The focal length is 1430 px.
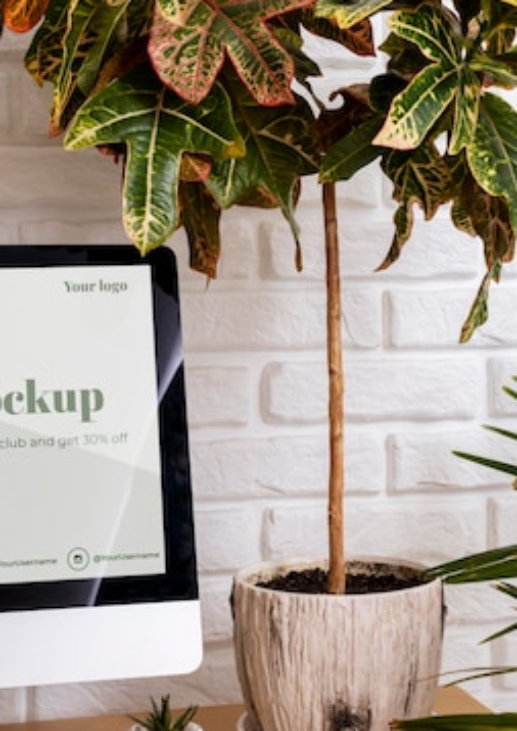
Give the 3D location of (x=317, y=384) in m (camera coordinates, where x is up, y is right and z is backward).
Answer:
(-0.02, 0.07, -1.59)

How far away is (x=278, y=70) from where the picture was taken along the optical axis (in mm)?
1148

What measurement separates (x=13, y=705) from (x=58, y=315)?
447 mm

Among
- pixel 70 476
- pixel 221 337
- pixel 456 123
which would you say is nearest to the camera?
pixel 456 123

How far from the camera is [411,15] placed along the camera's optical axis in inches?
44.2

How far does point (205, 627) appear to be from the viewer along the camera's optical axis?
5.16 feet

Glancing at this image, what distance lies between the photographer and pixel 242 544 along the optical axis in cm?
158

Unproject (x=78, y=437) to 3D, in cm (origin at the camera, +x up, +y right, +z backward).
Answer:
(-7, -17, -133)

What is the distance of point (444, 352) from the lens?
64.3 inches

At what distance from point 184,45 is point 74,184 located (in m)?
0.40

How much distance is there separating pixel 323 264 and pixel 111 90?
1.56 ft

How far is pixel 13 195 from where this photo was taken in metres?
1.49

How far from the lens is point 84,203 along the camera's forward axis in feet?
4.95

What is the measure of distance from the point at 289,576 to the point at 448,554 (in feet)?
1.04

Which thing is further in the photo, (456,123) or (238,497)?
(238,497)

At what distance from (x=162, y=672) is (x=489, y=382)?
0.56 meters

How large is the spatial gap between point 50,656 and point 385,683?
298 mm

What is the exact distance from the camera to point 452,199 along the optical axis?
1.29 m

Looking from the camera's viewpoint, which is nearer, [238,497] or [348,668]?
[348,668]

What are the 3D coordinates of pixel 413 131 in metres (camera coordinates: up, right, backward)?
(0.18, 0.12, -1.08)

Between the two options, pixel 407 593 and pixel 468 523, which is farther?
pixel 468 523

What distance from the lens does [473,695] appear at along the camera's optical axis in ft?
5.40

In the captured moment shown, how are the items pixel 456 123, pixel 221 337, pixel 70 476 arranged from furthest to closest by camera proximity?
pixel 221 337, pixel 70 476, pixel 456 123
